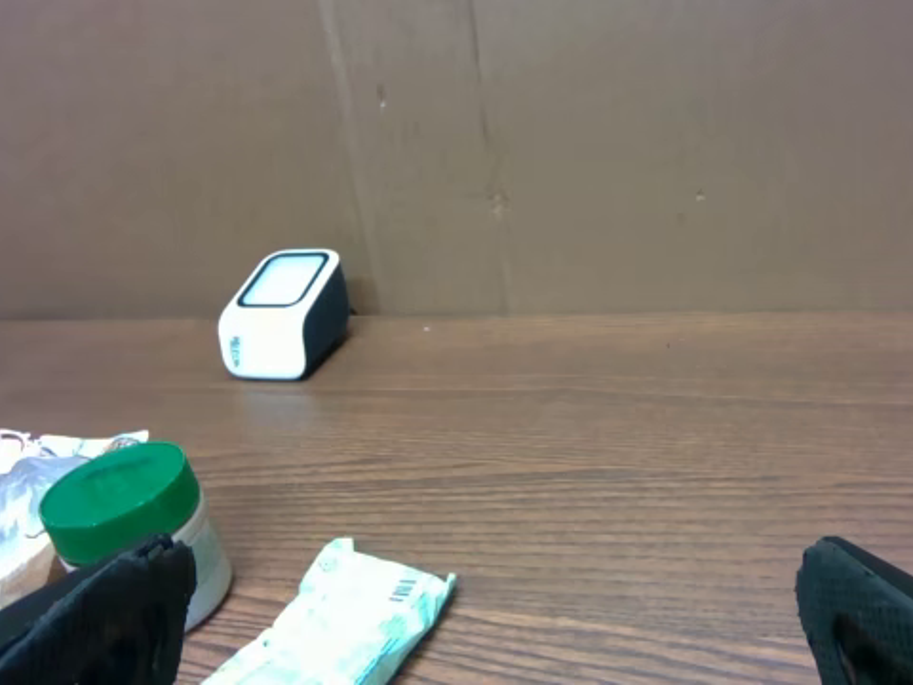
(1) How much do the fingers need to go left or right to get in line with the green-lidded jar? Answer in cm.
Solution: 18.4 to the left
(2) Teleop check — nudging the hand 8.9 cm forward, would it still be short of the green-lidded jar?
Solution: yes
